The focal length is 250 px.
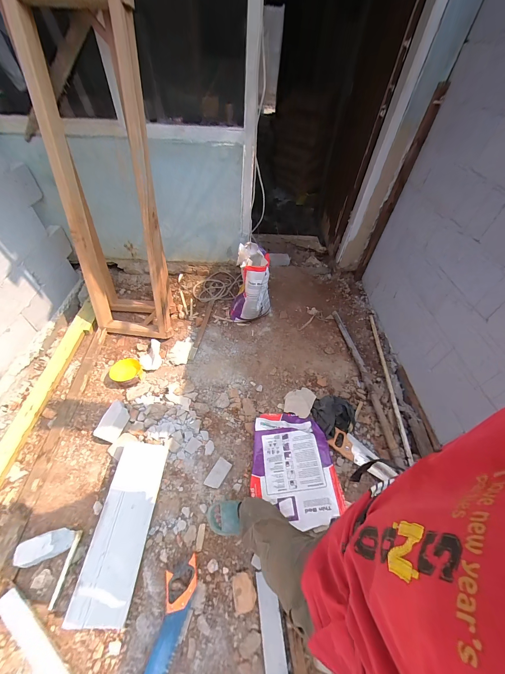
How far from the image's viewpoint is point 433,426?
4.454 feet

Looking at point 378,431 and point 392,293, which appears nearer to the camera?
point 378,431

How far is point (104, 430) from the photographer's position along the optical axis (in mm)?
1286

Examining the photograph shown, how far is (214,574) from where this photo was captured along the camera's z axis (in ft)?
3.312

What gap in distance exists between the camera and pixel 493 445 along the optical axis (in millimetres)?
222

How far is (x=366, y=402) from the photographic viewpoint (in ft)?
5.040

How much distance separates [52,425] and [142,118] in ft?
5.234

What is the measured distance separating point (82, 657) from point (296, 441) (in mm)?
1084

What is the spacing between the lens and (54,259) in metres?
1.792

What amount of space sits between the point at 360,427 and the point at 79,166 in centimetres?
225.1

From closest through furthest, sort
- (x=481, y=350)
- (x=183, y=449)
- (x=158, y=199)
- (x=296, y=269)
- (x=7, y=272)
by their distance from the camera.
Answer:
1. (x=481, y=350)
2. (x=183, y=449)
3. (x=7, y=272)
4. (x=158, y=199)
5. (x=296, y=269)

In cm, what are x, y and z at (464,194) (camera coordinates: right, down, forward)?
(107.5, -72.3, 128.0)

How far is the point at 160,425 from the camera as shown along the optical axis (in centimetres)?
136.2

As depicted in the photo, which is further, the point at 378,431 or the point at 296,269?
the point at 296,269

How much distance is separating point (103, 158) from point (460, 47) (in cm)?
194.4

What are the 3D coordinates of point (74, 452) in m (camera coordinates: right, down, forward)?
(-0.906, 0.587, 1.287)

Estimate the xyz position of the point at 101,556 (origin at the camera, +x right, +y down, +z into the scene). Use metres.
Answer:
(-0.572, 0.829, 0.955)

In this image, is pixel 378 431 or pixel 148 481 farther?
pixel 378 431

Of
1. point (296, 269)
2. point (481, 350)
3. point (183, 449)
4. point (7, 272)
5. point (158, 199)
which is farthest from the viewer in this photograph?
point (296, 269)

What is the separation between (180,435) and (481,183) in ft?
6.386

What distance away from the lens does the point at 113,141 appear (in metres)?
1.385

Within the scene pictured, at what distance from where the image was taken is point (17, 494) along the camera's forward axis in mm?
1195

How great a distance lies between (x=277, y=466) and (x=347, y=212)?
1.875m
